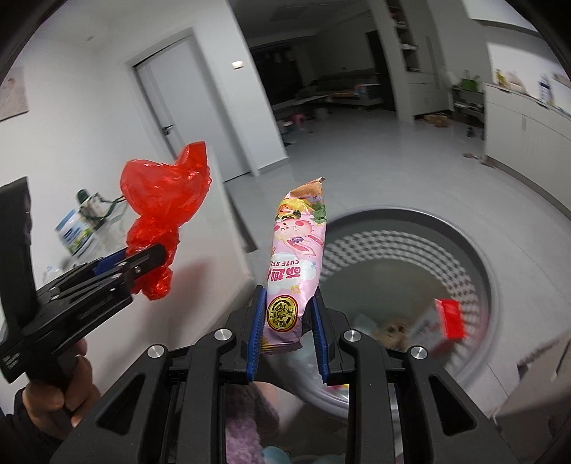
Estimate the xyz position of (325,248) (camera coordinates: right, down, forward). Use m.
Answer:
(0.054, 0.007, 0.300)

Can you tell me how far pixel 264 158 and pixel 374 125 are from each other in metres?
1.899

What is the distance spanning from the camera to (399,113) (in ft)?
8.807

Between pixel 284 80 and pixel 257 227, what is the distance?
609.1 cm

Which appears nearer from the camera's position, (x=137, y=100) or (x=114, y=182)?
(x=114, y=182)

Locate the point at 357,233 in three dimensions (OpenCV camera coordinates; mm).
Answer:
(100, -14, 302)

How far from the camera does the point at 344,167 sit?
1.999 meters

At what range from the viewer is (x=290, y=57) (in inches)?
192.82

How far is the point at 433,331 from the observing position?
0.700 ft

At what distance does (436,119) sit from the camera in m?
2.345

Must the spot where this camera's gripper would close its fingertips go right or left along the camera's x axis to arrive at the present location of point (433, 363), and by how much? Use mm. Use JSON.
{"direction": "right", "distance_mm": 51}

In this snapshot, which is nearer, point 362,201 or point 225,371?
point 225,371

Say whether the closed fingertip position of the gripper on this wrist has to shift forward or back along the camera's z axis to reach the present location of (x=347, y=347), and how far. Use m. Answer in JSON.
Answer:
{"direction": "back", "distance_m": 0.056}

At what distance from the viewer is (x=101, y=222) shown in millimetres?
725

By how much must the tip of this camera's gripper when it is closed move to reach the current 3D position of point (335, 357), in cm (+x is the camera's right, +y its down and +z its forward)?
(1.6, 0.4, -5.9)

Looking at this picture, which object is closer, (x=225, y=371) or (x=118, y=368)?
(x=225, y=371)

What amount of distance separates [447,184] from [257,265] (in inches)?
62.57

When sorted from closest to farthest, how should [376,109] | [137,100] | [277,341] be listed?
[277,341], [137,100], [376,109]

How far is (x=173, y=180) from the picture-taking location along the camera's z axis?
15.9 centimetres

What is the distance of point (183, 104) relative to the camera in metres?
1.931

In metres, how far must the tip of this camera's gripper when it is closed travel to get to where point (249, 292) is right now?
0.105

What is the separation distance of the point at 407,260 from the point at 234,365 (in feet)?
1.022

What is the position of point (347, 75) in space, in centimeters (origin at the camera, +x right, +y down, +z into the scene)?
(148.4, -413.0, 407.2)

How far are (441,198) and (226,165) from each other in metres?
2.351

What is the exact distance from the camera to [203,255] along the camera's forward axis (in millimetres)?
289

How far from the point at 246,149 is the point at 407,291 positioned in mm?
2351

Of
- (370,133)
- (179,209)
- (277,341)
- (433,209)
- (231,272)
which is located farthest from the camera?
(370,133)
